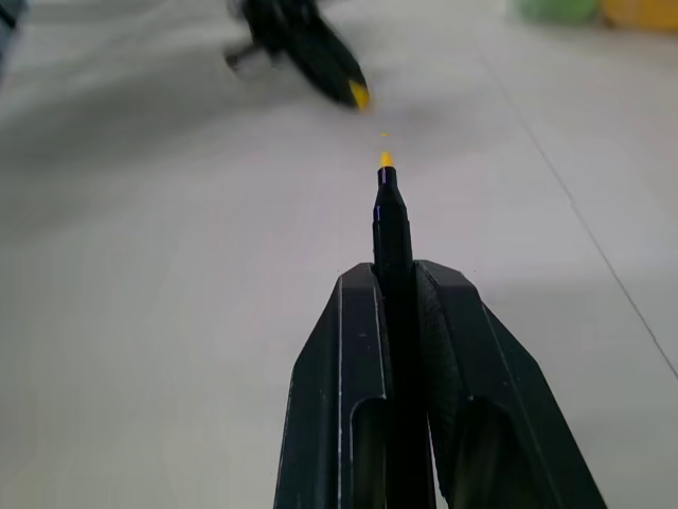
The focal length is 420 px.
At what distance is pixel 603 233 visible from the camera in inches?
10.74

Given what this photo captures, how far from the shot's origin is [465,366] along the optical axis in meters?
0.061

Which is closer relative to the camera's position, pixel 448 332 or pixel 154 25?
pixel 448 332

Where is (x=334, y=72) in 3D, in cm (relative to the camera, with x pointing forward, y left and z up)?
(30.8, -0.1, 13.4)

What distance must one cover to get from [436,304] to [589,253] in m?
0.241

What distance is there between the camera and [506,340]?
0.215 feet

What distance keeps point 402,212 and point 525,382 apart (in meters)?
0.050

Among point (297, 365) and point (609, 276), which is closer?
point (297, 365)

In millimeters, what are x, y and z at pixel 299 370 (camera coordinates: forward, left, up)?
(66, 5, -18)

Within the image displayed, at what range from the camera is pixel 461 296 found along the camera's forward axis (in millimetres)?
73

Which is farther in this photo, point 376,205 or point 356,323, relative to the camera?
point 376,205

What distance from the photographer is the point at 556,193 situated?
0.291m

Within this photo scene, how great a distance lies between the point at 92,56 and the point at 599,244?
0.414 m

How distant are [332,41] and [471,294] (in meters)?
0.294

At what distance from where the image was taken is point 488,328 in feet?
0.219

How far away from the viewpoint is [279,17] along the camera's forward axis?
312 millimetres

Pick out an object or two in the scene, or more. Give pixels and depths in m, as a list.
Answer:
- slim black marker (391, 239): 0.097 m

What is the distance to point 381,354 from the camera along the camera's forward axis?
6.3 cm
